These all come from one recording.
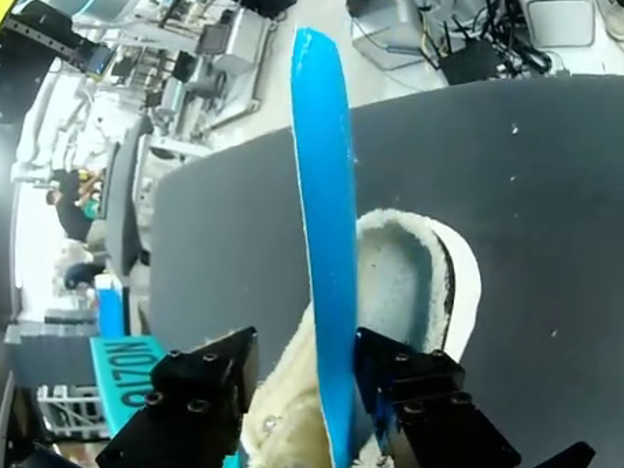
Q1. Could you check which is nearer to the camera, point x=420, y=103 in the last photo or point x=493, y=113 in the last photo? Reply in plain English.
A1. Closer: point x=493, y=113 in the last photo

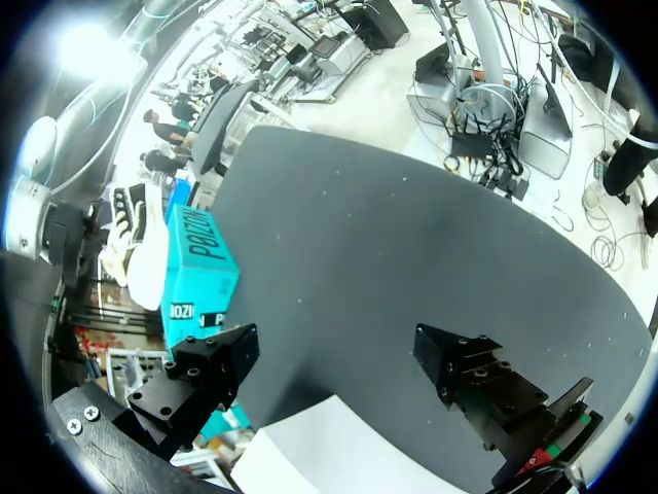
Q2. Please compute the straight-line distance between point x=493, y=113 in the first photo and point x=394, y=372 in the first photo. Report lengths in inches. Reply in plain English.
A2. They're about 6.0 inches apart.

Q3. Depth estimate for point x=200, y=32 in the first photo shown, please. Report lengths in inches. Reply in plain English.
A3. It's about 56.5 inches away.

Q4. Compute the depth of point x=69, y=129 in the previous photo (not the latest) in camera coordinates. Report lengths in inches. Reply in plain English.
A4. Somewhere near 61.7 inches.

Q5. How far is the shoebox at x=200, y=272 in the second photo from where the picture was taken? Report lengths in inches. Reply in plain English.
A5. Roughly 16.3 inches.

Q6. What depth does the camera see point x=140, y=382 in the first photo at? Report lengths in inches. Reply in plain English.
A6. Roughly 14.6 inches from the viewpoint.

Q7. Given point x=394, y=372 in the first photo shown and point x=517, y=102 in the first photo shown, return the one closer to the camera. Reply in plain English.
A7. That's point x=394, y=372 in the first photo shown.

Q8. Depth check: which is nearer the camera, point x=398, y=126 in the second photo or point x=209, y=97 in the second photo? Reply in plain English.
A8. Looks like point x=398, y=126 in the second photo.

